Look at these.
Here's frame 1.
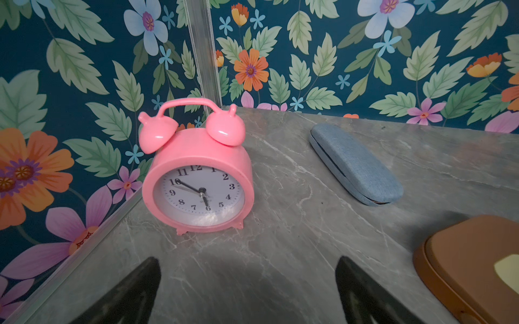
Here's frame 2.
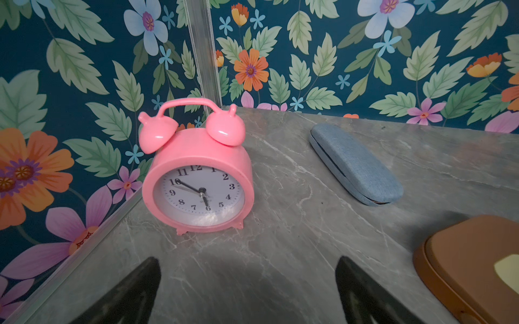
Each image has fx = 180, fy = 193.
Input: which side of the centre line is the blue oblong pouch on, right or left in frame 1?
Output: right
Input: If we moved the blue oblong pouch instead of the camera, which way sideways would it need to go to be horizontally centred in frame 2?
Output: left
